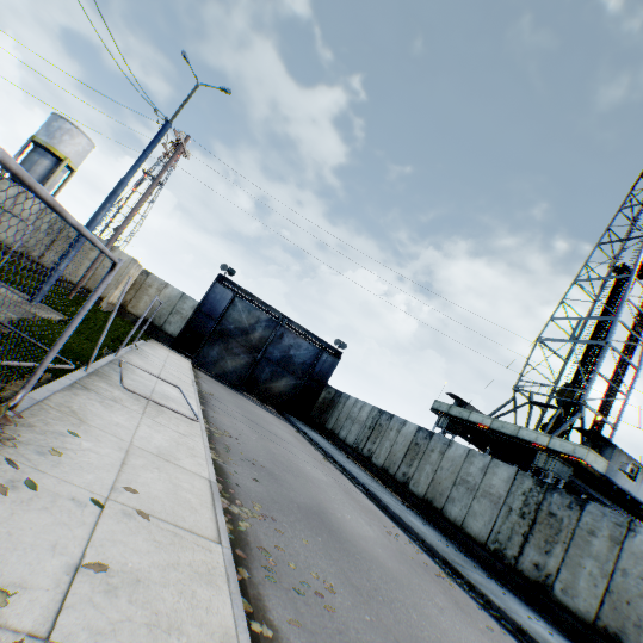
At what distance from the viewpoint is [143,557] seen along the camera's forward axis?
132 inches

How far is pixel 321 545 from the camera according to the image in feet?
22.0

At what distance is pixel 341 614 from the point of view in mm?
4778

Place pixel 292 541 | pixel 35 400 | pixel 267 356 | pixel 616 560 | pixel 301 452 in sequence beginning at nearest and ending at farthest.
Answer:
pixel 35 400 → pixel 292 541 → pixel 616 560 → pixel 301 452 → pixel 267 356

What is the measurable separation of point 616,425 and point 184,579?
32508 mm

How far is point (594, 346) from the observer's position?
32.1 metres

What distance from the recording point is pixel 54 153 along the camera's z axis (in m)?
35.5

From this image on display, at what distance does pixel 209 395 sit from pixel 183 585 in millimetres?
13679

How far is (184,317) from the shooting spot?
1020 inches

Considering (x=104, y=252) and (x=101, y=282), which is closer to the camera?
(x=104, y=252)

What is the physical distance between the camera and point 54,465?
3.95 meters

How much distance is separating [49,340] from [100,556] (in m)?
7.71

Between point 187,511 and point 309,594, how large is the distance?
1.88 metres

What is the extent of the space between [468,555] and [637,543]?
5.12m

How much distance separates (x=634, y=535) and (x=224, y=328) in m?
23.2

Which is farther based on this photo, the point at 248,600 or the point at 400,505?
the point at 400,505

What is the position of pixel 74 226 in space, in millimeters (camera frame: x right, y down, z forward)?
(-1861, -713, 2888)

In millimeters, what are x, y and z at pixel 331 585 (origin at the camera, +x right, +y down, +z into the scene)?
(135, 3762, 5415)

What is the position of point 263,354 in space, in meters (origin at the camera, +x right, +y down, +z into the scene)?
(-4.27, 2.50, 27.87)

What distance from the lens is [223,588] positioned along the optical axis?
3.57 meters

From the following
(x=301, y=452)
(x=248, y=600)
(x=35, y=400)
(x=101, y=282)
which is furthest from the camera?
(x=301, y=452)

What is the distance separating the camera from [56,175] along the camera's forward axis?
118ft

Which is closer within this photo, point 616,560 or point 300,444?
point 616,560
